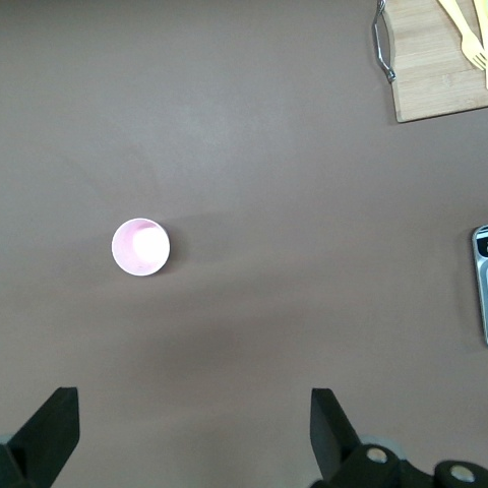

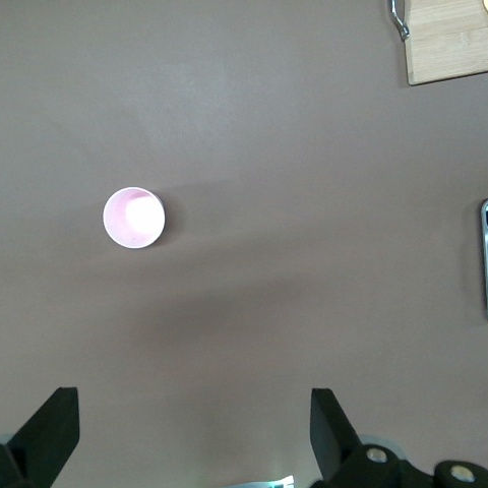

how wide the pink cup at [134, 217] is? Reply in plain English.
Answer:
About 0.085 metres.
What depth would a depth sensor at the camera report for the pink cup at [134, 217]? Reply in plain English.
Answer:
About 0.564 metres.
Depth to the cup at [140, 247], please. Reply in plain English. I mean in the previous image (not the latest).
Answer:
0.595 metres, roughly.
